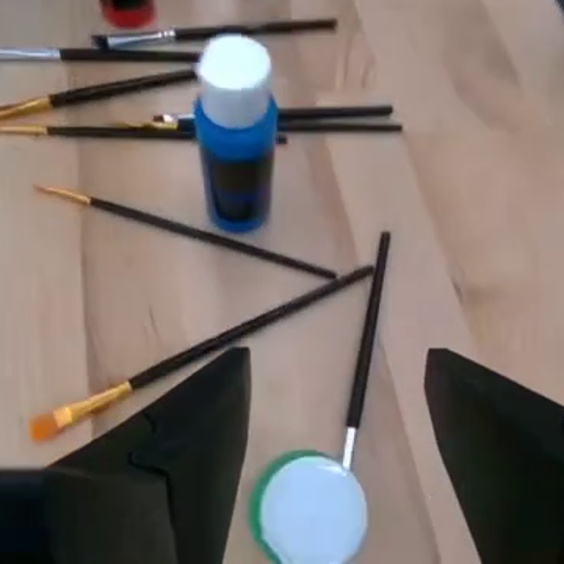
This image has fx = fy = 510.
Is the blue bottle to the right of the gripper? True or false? false
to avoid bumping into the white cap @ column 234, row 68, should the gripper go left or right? right
